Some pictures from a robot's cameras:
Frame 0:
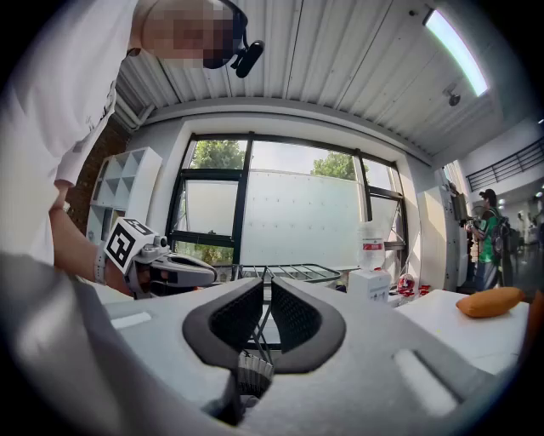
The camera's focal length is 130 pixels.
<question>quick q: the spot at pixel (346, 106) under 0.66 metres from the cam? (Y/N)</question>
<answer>N</answer>
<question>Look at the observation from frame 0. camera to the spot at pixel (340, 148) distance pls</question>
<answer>around 1.7 metres</answer>
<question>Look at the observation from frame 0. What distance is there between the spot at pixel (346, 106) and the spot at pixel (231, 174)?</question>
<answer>around 1.8 metres</answer>
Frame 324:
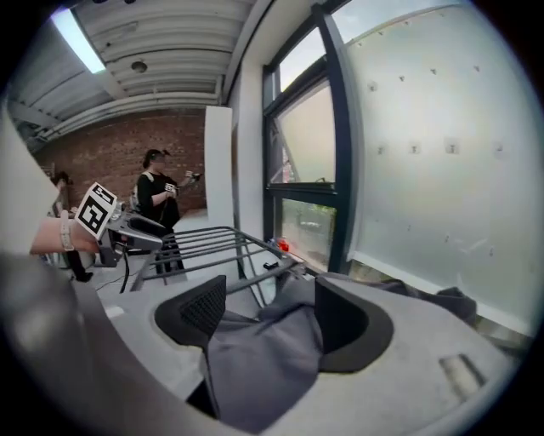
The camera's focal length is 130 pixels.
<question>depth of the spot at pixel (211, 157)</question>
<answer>around 1.1 metres</answer>
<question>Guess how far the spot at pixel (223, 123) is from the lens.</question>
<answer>around 1.0 metres</answer>
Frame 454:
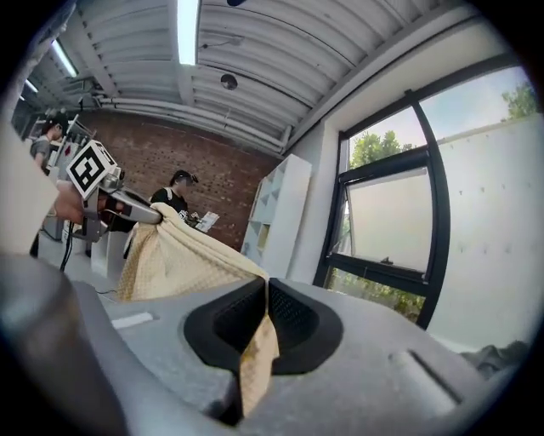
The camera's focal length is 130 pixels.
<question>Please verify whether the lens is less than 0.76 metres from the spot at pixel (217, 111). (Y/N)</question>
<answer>N</answer>
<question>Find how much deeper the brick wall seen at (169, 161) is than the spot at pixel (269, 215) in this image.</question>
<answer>around 0.4 metres</answer>
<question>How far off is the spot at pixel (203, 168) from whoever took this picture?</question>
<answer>around 1.8 metres</answer>
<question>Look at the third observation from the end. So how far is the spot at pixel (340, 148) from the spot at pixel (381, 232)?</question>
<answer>around 1.4 metres</answer>
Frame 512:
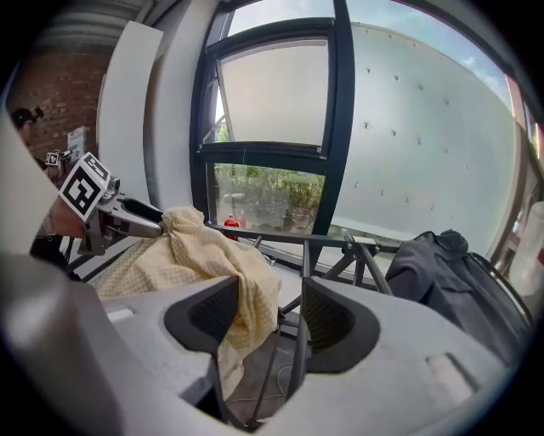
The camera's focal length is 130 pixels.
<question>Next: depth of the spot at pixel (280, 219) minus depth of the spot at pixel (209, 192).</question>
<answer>around -0.2 metres</answer>
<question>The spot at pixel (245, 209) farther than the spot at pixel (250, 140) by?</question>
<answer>around 0.2 metres</answer>
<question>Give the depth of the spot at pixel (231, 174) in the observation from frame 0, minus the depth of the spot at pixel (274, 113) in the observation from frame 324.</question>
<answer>0.5 metres</answer>
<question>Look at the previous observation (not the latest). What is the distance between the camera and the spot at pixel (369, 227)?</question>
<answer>around 0.9 metres</answer>
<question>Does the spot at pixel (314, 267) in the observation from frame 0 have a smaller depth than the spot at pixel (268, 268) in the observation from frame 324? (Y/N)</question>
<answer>N</answer>
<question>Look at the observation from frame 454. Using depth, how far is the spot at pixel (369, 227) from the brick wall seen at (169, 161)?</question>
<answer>around 2.6 metres</answer>
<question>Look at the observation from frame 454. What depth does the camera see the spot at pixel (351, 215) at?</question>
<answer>around 1.1 metres</answer>
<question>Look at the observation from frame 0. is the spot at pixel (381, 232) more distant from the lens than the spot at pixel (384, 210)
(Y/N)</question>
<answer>N</answer>
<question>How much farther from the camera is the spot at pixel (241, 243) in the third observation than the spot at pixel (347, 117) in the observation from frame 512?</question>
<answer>1.6 metres</answer>
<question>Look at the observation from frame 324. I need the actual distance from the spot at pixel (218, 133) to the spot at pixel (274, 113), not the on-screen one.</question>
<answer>around 0.6 metres</answer>
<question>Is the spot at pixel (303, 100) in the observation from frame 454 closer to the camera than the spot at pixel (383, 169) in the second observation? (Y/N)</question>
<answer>N</answer>
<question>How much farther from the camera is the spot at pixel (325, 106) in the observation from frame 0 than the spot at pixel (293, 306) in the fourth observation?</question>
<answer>1.0 metres</answer>
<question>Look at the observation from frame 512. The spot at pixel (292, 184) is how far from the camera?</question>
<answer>around 0.7 metres</answer>
